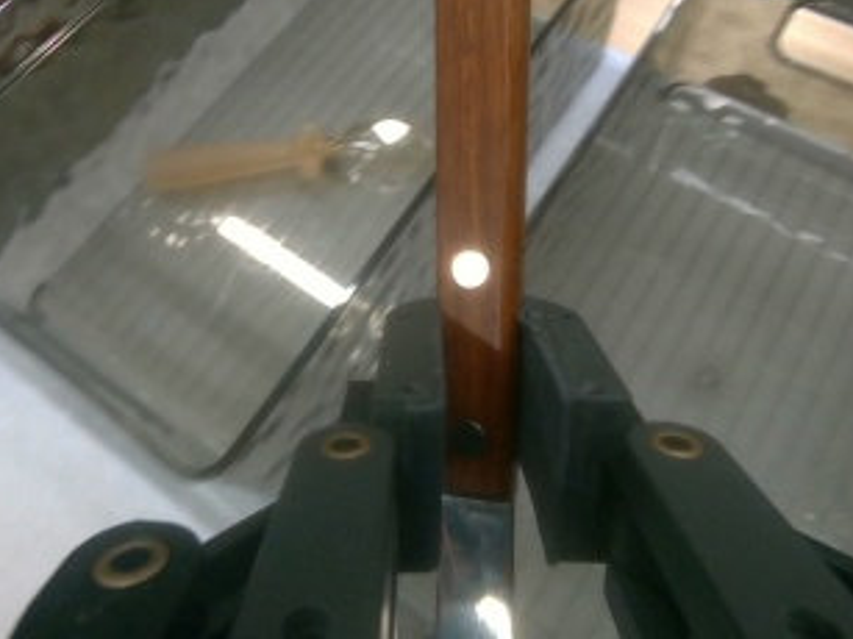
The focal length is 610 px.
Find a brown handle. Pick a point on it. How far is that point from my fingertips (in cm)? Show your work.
Where the fingertips would meet: at (472, 341), depth ≈ 11.2 cm
Brown handle: at (470, 43), depth ≈ 7.8 cm
Ahead = object depth - fingertip depth = 7.8 - 11.2 = -3.4 cm
Right of the fingertips ≈ -0.3 cm
Down from the fingertips ≈ -4.0 cm
Distance = √(ahead² + right² + down²) = √((-3.4)² + (-0.3)² + (-4.0)²) = 5.3 cm
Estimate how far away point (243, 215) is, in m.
0.272
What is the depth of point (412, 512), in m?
0.072
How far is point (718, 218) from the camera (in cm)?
25.7
